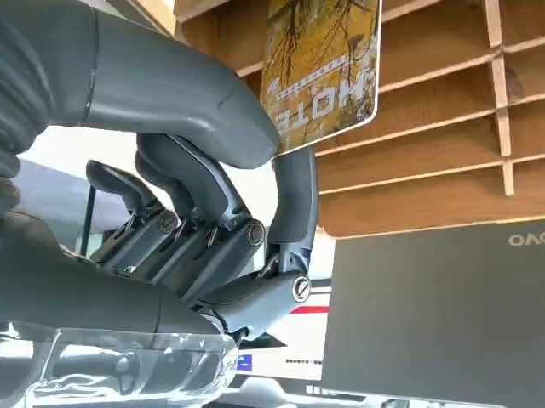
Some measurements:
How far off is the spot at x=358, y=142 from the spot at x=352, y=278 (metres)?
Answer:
0.173
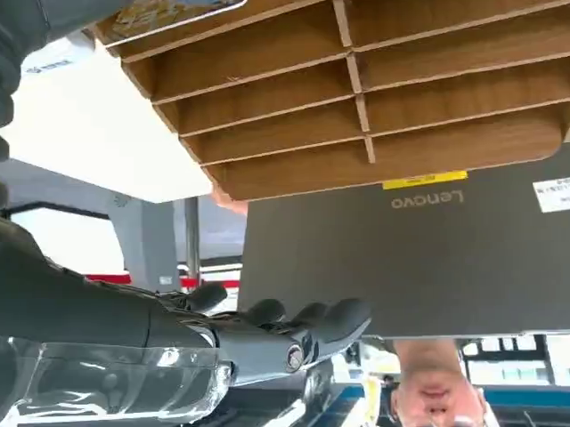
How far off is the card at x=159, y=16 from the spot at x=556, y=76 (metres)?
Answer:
0.174
